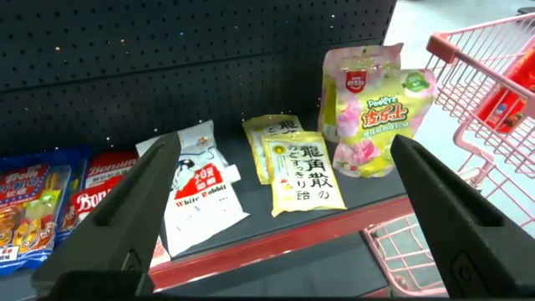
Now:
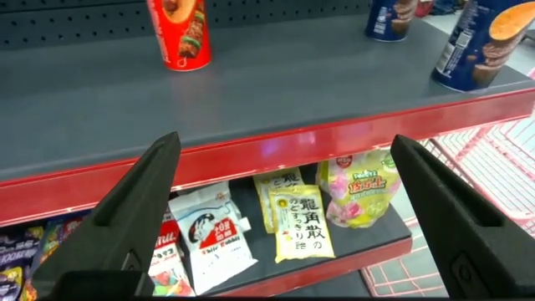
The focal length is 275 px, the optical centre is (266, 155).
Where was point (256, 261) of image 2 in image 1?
[247, 214]
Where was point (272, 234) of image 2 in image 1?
[268, 185]
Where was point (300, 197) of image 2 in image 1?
[300, 144]
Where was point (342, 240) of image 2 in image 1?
[353, 190]
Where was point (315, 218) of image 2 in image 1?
[320, 165]
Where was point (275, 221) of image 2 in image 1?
[270, 170]
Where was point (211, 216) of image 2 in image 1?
[190, 163]
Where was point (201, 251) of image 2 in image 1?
[176, 202]
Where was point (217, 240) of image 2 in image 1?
[198, 189]
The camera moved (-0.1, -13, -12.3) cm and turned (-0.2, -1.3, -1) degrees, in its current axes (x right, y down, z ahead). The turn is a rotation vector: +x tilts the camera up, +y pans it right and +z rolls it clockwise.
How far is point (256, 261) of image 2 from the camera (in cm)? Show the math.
Match in image 1: (247, 214)
Lens distortion: small
Corrected for the turn = (247, 214) rotated by (0.2, 1.3, 1) degrees = (252, 213)
Parallax in y = 213 - 261 = -48 px
Pixels from centre = 213 - 155 = 58 px
Depth = (focal length * move down - pixels from centre * move ahead) / parallax = (275 * (-13) - 58 * (-12.3)) / (-48) = (-3575 - (-713.4)) / (-48) = -2861.6 / (-48) = 59.6 cm
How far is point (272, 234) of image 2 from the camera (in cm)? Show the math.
Match in image 1: (268, 185)
Lens distortion: small
Corrected for the turn = (268, 185) rotated by (0.2, 1.3, 1) degrees = (274, 184)
Parallax in y = 184 - 234 = -50 px
Pixels from centre = 184 - 155 = 29 px
Depth = (focal length * move down - pixels from centre * move ahead) / parallax = (275 * (-13) - 29 * (-12.3)) / (-50) = (-3575 - (-356.7)) / (-50) = -3218.3 / (-50) = 64.4 cm
